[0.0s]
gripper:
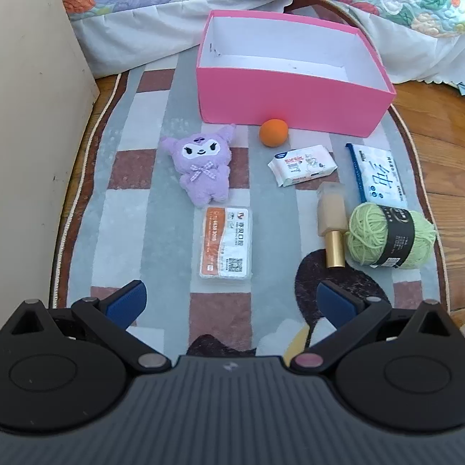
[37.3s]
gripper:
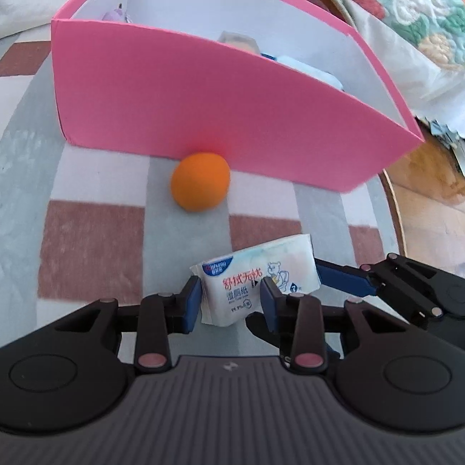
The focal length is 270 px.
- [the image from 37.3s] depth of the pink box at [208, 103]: 0.155 meters
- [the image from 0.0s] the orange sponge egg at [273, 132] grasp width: 0.043 meters
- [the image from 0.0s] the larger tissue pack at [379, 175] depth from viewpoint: 0.353 meters
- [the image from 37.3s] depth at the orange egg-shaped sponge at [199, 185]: 0.175 meters
